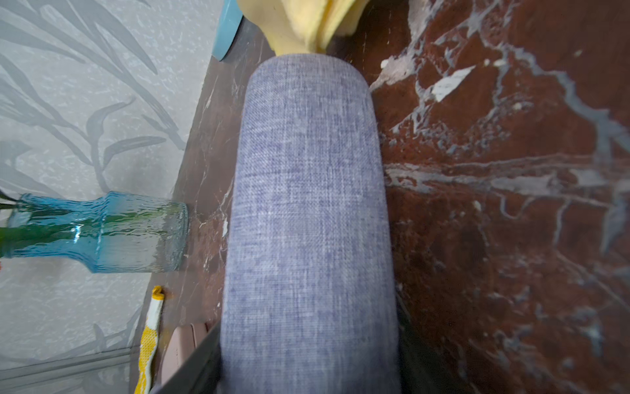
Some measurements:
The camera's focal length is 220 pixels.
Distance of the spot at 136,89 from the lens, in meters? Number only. 0.482
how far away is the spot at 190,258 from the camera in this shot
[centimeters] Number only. 34.6
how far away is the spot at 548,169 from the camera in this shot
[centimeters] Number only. 7.1
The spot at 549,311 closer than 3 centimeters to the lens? Nope
